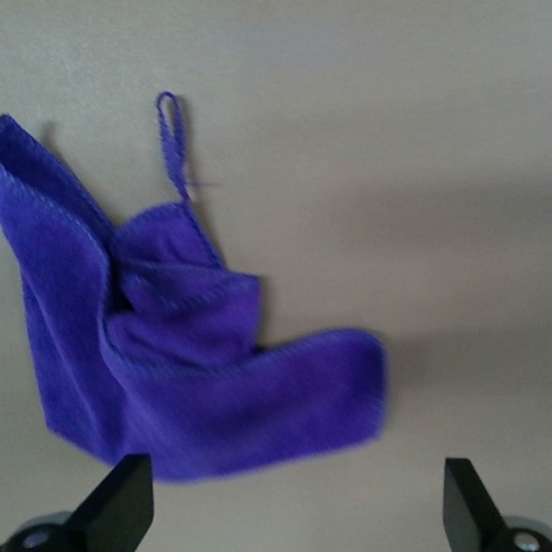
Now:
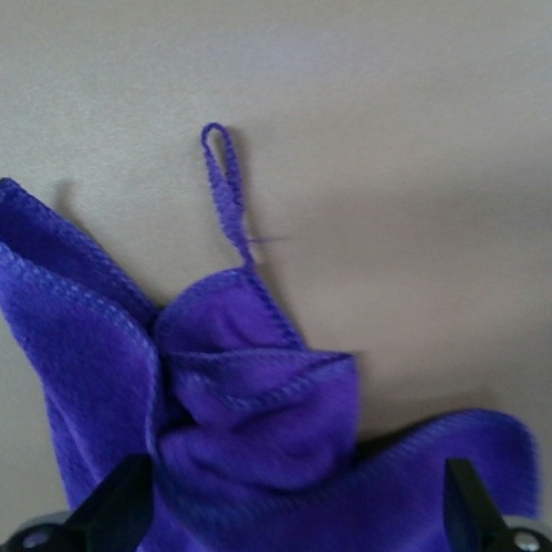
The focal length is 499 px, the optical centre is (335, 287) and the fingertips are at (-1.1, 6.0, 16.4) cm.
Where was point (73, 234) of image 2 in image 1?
[54, 163]
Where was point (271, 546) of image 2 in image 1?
[181, 398]
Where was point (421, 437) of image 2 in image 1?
[305, 344]
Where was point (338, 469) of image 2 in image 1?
[238, 357]
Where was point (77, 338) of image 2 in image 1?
[51, 241]
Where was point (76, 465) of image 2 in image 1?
[44, 339]
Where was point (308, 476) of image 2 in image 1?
[215, 358]
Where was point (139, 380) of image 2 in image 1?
[95, 278]
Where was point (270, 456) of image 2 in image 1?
[188, 340]
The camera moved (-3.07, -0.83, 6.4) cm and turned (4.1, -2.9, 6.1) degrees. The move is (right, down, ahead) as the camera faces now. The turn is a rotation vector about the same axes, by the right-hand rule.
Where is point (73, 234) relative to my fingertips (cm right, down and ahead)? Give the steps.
Match in image 1: (54, 163)
Lens distortion: small
With the camera's turn undone = (54, 163) rotated by (-4.1, 2.9, -6.1) degrees = (80, 231)
Shift in x = 80 - 73 = 7 px, too small to triangulate
Depth: about 17.2 cm
Right of the camera = (x - centre x) * depth / focal length = (73 - 335) * 17.2 / 499 = -9.0 cm
Down from the camera = (y - centre y) * depth / focal length = (234 - 287) * 17.2 / 499 = -1.8 cm
Offset = (right, down, depth) - fingertips = (-9.0, -1.8, 17.2) - (-1.1, 6.0, 16.4) = (-7.9, -7.8, 0.8) cm
Is that point where the fingertips would close? no
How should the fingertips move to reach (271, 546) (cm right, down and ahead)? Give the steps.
Match in image 1: (181, 398)
Lens distortion: small
With the camera's turn undone = (181, 398) rotated by (-4.1, 2.9, -6.1) degrees = (220, 449)
Shift in y = 449 - 546 = -97 px
Pixels from centre = 449 - 287 = 162 px
Depth = (focal length * move down - pixels from centre * move ahead) / shift = (499 * (-0.83) - 162 * 6.4) / (-97) = (-414.17 - 1036.8) / (-97) = -1450.97 / (-97) = 15.0 cm
Right of the camera = (x - centre x) * depth / focal length = (271 - 335) * 15.0 / 499 = -1.9 cm
Down from the camera = (y - centre y) * depth / focal length = (546 - 287) * 15.0 / 499 = 7.8 cm
Offset = (right, down, depth) - fingertips = (-1.9, 7.8, 15.0) - (-1.1, 6.0, 16.4) = (-0.8, 1.8, -1.4) cm
Is that point where the fingertips would close? maybe
